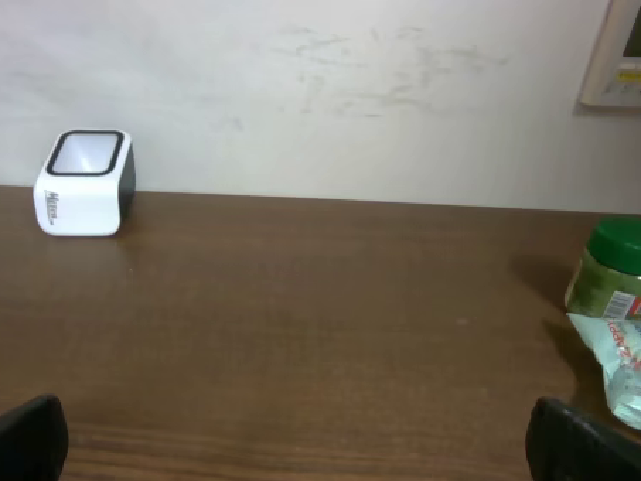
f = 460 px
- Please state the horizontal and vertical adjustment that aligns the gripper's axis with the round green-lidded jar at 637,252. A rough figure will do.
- right: 26 cm, down: 7 cm
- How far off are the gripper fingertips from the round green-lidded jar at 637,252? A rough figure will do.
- 37 cm
